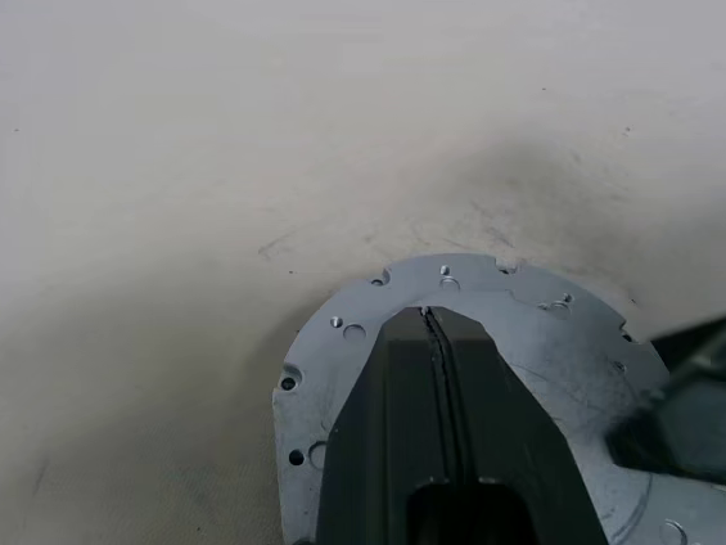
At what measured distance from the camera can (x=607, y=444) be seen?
0.311 ft

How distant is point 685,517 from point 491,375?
2.20 inches

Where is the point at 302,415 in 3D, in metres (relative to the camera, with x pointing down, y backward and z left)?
(0.028, -0.099, 0.012)

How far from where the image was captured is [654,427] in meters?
0.089

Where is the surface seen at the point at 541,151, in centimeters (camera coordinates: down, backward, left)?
(-5.5, -22.3, -8.0)

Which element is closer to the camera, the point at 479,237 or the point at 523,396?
the point at 523,396

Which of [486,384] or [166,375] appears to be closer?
[486,384]

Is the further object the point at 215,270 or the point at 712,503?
the point at 215,270

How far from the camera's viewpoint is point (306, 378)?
104 mm

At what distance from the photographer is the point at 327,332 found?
0.373 ft

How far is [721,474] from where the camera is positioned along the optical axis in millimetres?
84

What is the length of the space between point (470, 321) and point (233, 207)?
4.49 inches

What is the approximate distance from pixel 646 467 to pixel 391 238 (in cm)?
10.9

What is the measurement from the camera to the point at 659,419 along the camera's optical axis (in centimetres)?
8.9

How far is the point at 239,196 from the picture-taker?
7.14 inches

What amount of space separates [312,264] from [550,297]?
0.077 metres

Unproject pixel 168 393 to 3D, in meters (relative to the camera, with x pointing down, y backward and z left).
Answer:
(0.031, -0.127, 0.049)

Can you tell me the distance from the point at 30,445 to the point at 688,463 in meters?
0.139

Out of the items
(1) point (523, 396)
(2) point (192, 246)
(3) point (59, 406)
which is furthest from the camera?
(2) point (192, 246)

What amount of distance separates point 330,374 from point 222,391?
0.127 feet

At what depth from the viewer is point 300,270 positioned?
16.2 cm

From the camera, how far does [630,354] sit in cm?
11.0

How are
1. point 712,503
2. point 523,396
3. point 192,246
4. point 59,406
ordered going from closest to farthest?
point 523,396
point 712,503
point 59,406
point 192,246
